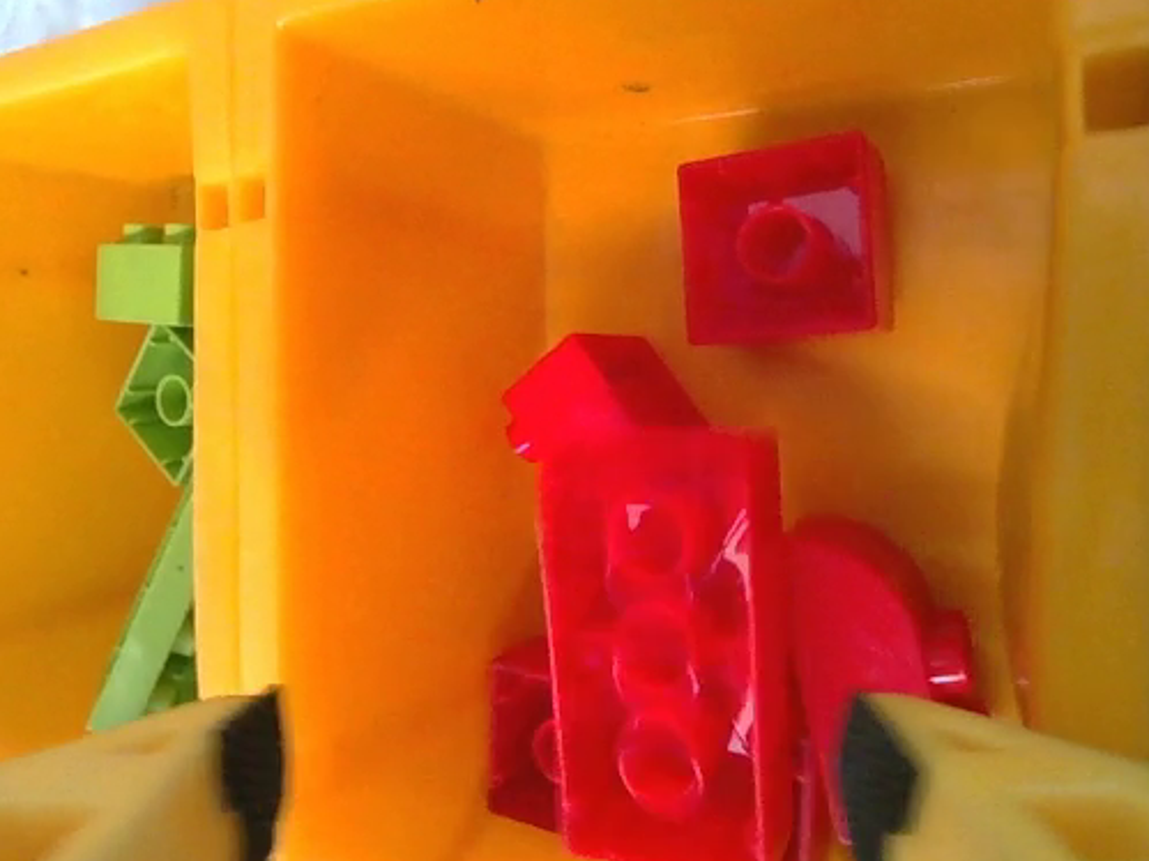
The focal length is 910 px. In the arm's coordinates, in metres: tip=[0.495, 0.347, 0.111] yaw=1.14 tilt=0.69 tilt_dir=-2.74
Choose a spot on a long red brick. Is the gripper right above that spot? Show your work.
Long red brick: at (661, 654)
Where the gripper would land: (698, 651)
Error right in the image ≈ -0.005 m
Error up in the image ≈ -0.001 m
Image right, in the arm's axes = (cos(yaw), sin(yaw)) = (cos(1.14), sin(1.14)) = (0.418, 0.909)
Image up, in the arm's axes = (-sin(yaw), cos(yaw)) = (-0.909, 0.418)
Move = error right * image right + error up * image up = -0.005 * (0.418, 0.909) + (-0.001) * (-0.909, 0.418) = (-0.001, -0.005) m
Target = tip + move = (0.495, 0.347) + (-0.001, -0.005) = (0.494, 0.342) m
Distance to move = sqrt((-0.001)^2 + (-0.005)^2) = 0.005 m
Lined up (within 0.02 m)? 0.005 < 0.02, so yes
